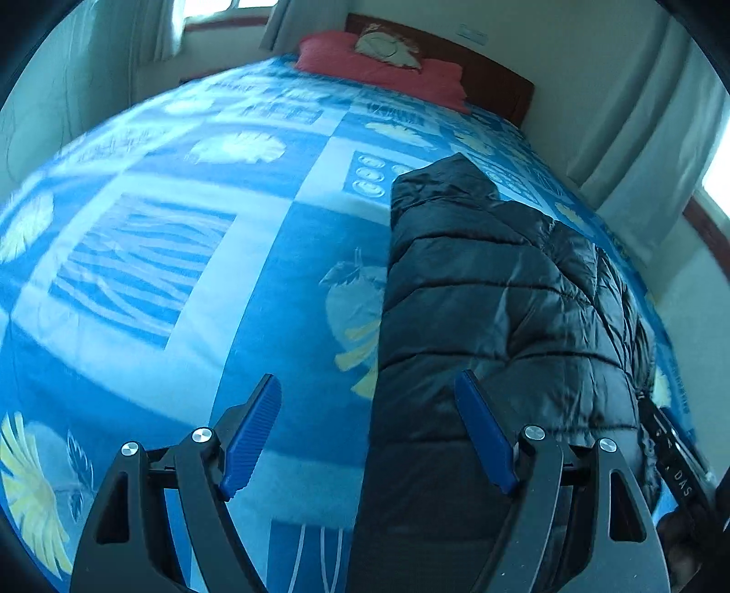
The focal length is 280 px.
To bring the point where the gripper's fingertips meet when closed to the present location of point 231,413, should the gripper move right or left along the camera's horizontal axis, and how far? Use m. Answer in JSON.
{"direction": "left", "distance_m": 0.045}

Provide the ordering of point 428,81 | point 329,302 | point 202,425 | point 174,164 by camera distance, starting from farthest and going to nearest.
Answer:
1. point 428,81
2. point 174,164
3. point 329,302
4. point 202,425

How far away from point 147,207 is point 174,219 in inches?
1.81

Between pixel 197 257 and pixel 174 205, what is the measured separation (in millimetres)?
87

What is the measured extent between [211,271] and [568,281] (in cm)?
25.9

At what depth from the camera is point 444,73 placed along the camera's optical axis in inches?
39.61

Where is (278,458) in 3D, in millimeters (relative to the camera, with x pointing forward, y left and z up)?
(138, 52, -90)

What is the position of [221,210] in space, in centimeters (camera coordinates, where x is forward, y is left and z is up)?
(23.7, 14.3, 9.1)

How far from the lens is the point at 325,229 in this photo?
0.856ft

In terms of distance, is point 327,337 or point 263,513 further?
point 327,337

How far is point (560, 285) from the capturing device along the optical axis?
0.471ft

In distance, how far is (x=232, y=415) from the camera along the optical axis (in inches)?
3.13

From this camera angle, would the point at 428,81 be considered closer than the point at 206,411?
No

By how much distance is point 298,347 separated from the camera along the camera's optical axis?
186 mm

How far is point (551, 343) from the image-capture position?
124 millimetres

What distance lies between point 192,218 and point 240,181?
0.08m

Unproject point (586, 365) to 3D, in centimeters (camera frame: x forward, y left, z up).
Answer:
(11.3, -11.6, -3.3)

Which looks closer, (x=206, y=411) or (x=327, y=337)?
(x=206, y=411)

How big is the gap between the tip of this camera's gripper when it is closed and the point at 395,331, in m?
0.04

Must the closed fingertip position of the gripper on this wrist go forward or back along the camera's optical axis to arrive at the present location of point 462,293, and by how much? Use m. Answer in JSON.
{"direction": "forward", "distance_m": 0.022}

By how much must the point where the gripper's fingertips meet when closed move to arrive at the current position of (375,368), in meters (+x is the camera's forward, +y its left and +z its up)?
(0.063, -0.006, -0.011)

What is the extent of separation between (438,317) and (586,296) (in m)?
0.10

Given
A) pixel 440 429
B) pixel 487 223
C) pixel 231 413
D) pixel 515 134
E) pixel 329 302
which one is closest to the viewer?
pixel 231 413

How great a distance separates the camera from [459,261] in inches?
6.58

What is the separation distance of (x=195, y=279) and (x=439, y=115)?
0.96m

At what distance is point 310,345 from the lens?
0.19 metres

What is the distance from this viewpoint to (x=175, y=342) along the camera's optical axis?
155mm
